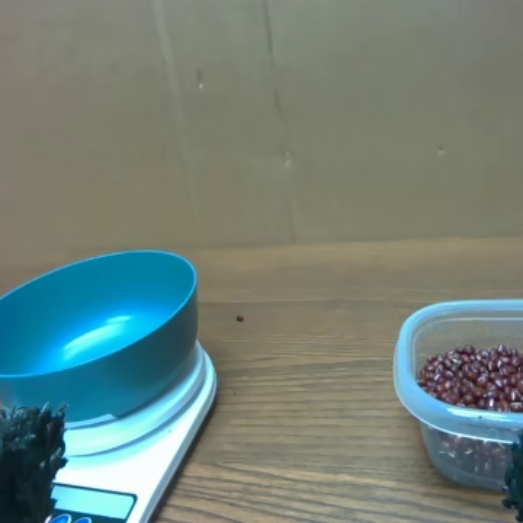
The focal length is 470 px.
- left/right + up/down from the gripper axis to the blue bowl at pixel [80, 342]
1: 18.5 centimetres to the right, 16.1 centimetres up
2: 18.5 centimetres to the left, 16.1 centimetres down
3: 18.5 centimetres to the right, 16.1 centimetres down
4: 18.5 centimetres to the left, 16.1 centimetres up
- 2
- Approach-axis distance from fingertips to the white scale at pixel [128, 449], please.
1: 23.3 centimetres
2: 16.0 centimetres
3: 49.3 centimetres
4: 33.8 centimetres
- 2
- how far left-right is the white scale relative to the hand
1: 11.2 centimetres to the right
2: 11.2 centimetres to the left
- 2
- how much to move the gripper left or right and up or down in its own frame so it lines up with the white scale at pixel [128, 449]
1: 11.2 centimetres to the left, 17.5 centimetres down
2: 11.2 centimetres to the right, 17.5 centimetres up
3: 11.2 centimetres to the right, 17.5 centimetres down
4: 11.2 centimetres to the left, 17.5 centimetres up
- 1
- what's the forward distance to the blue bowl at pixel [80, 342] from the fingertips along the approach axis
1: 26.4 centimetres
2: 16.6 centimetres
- 1
